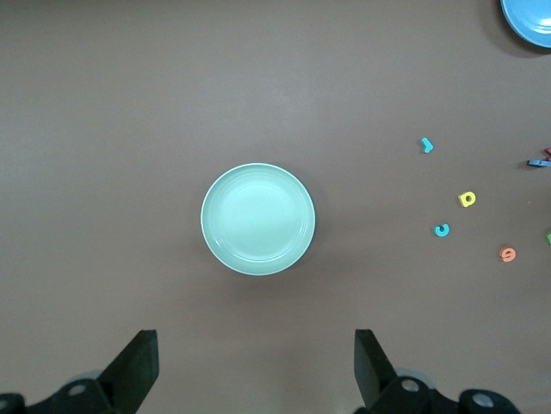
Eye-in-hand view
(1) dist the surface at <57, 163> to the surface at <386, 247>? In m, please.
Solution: 0.609 m
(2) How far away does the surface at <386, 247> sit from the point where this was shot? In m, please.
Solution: 0.611 m
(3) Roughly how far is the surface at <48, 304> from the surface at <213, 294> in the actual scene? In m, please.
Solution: 0.314 m
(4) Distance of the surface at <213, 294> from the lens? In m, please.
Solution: 0.624 m
